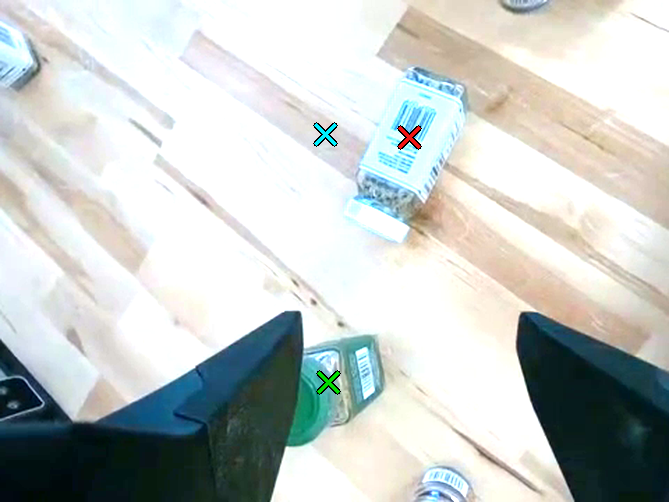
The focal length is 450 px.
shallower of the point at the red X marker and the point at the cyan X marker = point at the red X marker
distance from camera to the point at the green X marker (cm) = 23
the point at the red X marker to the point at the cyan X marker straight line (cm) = 9
